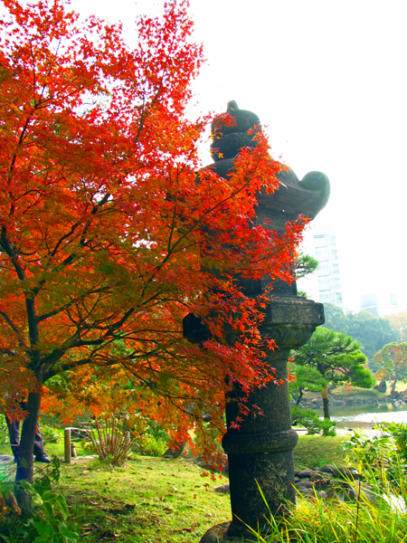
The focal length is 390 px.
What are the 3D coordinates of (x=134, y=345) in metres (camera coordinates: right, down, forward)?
(-0.74, 0.79, 4.14)

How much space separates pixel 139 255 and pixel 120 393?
205 cm

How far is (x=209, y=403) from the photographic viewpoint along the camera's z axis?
327 cm

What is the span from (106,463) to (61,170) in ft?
18.3

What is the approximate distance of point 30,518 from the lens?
3326 mm

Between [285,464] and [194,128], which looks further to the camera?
[285,464]

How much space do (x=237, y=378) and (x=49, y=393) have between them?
1.94 meters

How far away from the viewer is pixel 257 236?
3066mm

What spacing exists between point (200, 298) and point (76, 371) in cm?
192

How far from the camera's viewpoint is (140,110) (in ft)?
11.4

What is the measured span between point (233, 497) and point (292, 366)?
332 inches

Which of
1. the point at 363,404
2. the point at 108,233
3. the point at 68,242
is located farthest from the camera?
the point at 363,404

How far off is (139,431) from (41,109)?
11.9 feet

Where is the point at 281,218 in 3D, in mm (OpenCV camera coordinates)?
(824, -557, 4094)

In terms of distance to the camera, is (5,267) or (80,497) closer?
(5,267)

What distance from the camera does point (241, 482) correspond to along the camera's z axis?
3.34 m

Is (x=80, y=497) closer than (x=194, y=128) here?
No

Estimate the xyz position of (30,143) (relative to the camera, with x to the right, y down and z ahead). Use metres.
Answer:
(-1.35, -1.00, 3.03)

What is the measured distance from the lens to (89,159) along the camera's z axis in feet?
9.04

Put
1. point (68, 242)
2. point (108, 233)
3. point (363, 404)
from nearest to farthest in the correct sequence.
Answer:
point (108, 233), point (68, 242), point (363, 404)

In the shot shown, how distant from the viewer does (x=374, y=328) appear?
56000 mm

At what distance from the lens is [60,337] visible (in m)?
3.88

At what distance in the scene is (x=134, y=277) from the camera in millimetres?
2785
